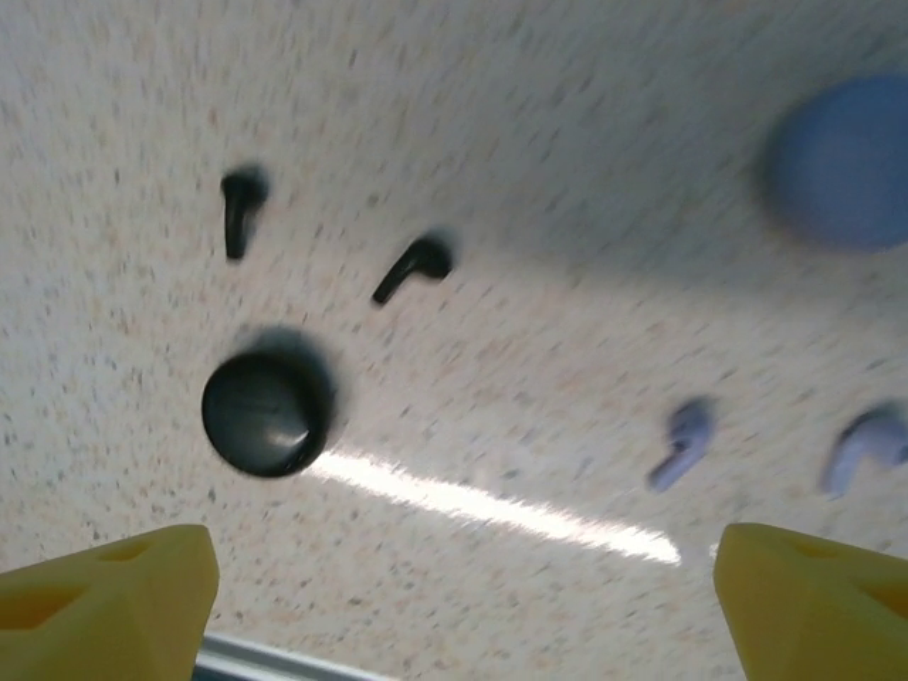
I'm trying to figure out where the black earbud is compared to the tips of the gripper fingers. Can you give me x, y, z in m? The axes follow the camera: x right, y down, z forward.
(-0.077, -0.083, 0.105)
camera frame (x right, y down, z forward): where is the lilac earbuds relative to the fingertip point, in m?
(0.075, -0.002, 0.093)
